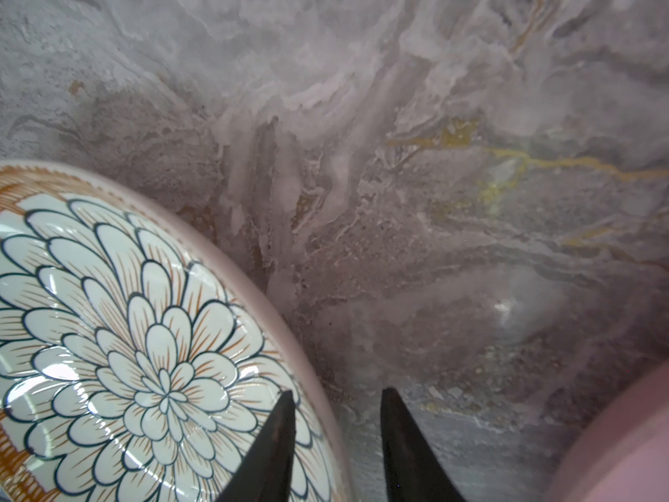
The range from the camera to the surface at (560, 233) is 8 cm.
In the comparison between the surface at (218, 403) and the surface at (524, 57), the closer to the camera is the surface at (524, 57).
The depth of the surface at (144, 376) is 14 cm.
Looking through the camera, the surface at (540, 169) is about 8 cm away.
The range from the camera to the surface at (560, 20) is 7 cm.
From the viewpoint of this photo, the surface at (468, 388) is 10 cm away.
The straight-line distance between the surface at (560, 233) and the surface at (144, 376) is 18 cm.
